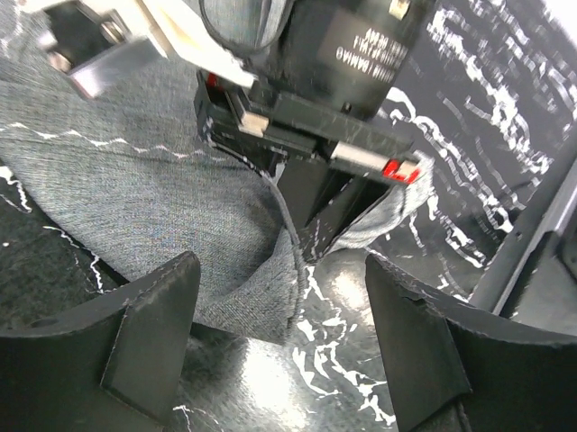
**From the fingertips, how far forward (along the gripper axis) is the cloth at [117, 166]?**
The axial distance from the jaws to the cloth at [117, 166] is 70mm.

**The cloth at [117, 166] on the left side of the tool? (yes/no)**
yes

